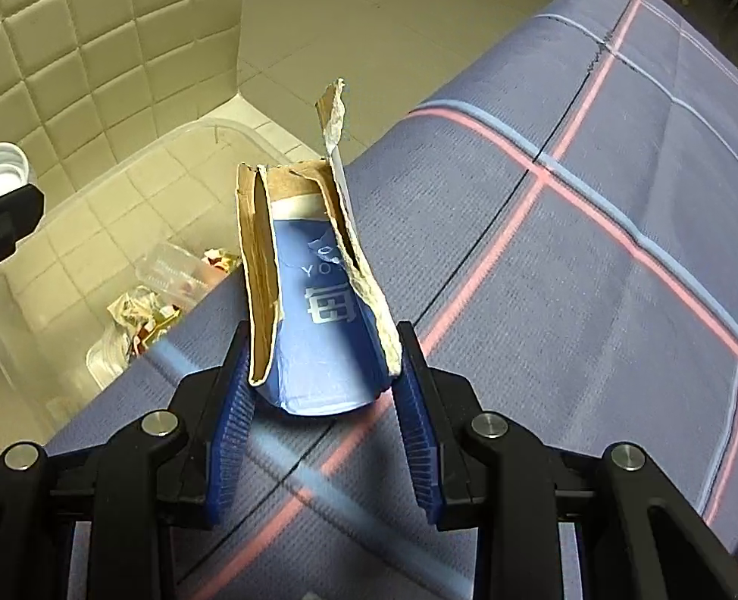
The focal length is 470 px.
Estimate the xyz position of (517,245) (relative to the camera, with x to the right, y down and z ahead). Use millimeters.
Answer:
(60, -20, 181)

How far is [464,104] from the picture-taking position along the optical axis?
213mm

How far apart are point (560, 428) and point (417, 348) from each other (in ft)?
0.277

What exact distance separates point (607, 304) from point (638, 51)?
244 mm

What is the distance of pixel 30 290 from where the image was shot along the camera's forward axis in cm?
41.4

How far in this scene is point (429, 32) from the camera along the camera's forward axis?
1443mm

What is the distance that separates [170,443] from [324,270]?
0.209 ft

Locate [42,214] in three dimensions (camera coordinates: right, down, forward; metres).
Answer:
(-0.114, -0.026, 0.132)

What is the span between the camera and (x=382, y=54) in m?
1.338

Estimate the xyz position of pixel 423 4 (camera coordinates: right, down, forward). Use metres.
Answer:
(0.232, -1.110, 1.517)

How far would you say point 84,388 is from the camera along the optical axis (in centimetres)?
39.6

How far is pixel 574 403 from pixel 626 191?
11.9cm

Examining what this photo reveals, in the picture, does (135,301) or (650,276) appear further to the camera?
(135,301)

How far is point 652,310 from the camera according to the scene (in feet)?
0.608

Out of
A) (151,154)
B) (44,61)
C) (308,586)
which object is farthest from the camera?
(151,154)

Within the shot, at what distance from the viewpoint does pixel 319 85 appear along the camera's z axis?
123.4 centimetres

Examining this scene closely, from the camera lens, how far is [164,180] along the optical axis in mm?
502

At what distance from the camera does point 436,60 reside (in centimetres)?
138.3

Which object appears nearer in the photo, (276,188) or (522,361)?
(276,188)

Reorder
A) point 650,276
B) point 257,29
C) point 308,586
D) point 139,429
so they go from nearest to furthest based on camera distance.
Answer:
point 139,429, point 308,586, point 650,276, point 257,29

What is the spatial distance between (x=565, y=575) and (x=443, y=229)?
0.139 m

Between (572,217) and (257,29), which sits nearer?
(572,217)

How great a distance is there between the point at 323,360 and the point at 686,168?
0.847 ft
